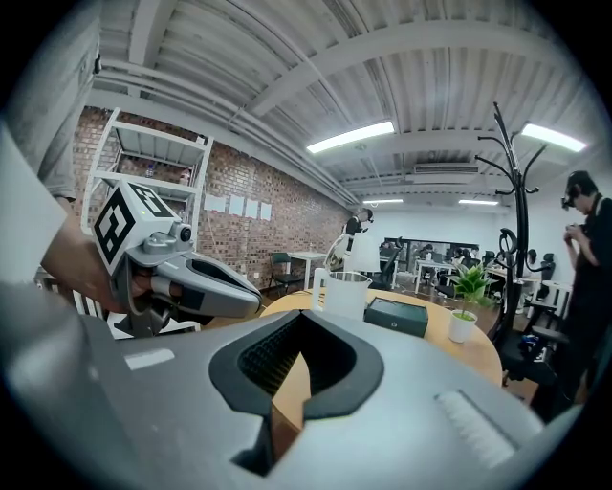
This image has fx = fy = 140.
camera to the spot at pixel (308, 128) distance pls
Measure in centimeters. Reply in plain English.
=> Maybe 212 centimeters.
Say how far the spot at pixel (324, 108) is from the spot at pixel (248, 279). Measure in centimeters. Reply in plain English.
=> Best guess: 288 centimeters.
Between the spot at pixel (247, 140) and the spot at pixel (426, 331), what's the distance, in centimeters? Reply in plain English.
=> About 292 centimeters.
